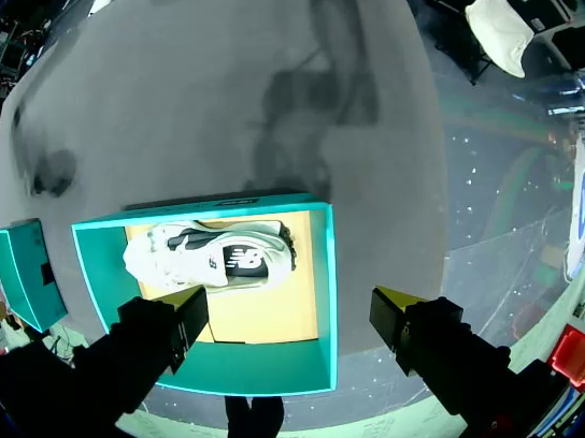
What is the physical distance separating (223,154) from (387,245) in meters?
0.330

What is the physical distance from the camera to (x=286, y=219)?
0.371 m

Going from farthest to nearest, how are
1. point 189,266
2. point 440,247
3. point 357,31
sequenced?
point 440,247 → point 357,31 → point 189,266

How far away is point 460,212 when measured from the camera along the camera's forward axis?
1.163m

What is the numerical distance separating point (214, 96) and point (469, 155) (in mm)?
1507

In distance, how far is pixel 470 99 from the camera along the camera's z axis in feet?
3.399

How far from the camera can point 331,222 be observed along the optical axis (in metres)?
0.235

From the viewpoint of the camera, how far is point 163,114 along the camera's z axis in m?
0.330

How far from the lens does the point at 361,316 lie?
0.415 meters

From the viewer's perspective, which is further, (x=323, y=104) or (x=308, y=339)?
(x=308, y=339)

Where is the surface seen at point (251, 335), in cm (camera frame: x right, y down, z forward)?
(-8.3, 23.1, 40.3)

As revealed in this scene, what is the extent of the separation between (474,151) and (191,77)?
160.4 centimetres

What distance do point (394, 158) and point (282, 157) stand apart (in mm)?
196

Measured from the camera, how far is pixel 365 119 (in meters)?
0.350

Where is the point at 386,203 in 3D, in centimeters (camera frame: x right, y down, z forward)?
(16.6, -2.7, 37.7)

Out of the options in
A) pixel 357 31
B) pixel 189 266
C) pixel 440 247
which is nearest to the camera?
pixel 189 266

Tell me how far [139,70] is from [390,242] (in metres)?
0.605

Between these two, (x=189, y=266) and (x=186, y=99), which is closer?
(x=189, y=266)

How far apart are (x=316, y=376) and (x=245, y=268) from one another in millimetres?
219

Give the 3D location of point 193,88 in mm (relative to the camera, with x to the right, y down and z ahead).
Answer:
(-177, -227, 325)

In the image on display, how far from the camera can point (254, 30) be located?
0.308 meters

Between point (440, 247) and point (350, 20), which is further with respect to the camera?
point (440, 247)

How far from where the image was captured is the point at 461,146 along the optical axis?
1090 mm
